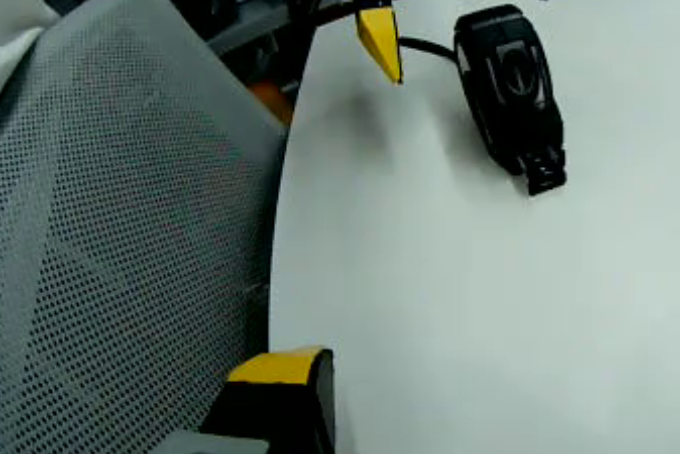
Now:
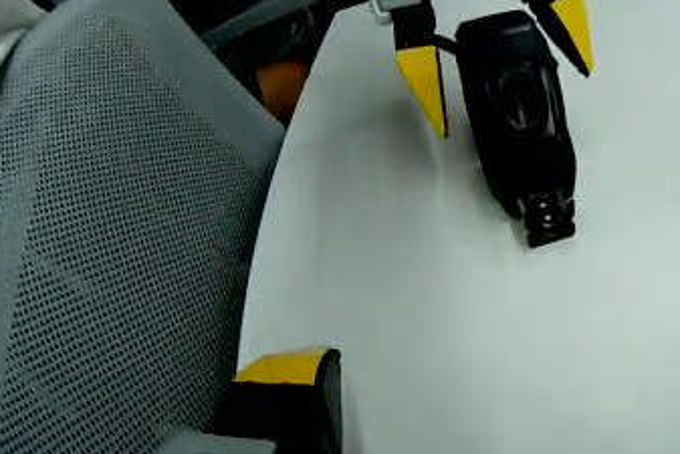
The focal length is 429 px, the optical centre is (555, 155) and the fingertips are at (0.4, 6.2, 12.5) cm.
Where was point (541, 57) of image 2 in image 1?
[530, 38]
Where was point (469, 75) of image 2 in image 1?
[471, 59]
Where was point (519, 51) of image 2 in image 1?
[512, 33]
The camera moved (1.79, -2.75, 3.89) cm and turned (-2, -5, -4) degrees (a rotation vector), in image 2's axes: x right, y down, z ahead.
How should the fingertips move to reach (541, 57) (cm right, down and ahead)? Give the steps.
Same point in image 1: (530, 38)
Lens distortion: small
Corrected for the turn = (530, 38) rotated by (2, 5, 4) degrees = (576, 22)
Shift in x = 576 - 541 = 35 px
Pixels from centre = 576 - 555 = 21 px
Depth = (focal length · move right - pixels from centre · move ahead) / shift = (429 · 1.79 - 21 · 3.89) / 35 = (767.91 - 81.69) / 35 = 686.22 / 35 = 19.6 cm
Right of the camera = (x - centre x) · depth / focal length = (541 - 555) · 19.6 / 429 = -0.6 cm
Down from the camera = (y - centre y) · depth / focal length = (57 - 155) · 19.6 / 429 = -4.5 cm
From the fingertips = (right, down, depth) - fingertips = (-0.6, -4.5, 19.6) - (0.4, 6.2, 12.5) = (-1.0, -10.7, 7.1) cm
If I closed now, would that point be between the fingertips? no
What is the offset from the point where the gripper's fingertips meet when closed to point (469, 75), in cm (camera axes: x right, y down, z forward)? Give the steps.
Same point in image 1: (471, 59)
Lens distortion: small
Corrected for the turn = (471, 59) rotated by (2, 5, 4) degrees = (516, 40)
Shift in x = 516 - 469 = 47 px
Pixels from centre = 516 - 555 = -39 px
Depth = (focal length · move right - pixels from centre · move ahead) / shift = (429 · 1.79 - (-39) · 3.89) / 47 = (767.91 - (-151.71)) / 47 = 919.62 / 47 = 19.6 cm
Right of the camera = (x - centre x) · depth / focal length = (469 - 555) · 19.6 / 429 = -3.9 cm
Down from the camera = (y - centre y) · depth / focal length = (75 - 155) · 19.6 / 429 = -3.7 cm
From the fingertips = (right, down, depth) - fingertips = (-3.9, -3.7, 19.6) - (0.4, 6.2, 12.5) = (-4.3, -9.9, 7.1) cm
If I closed now, would that point be between the fingertips? no
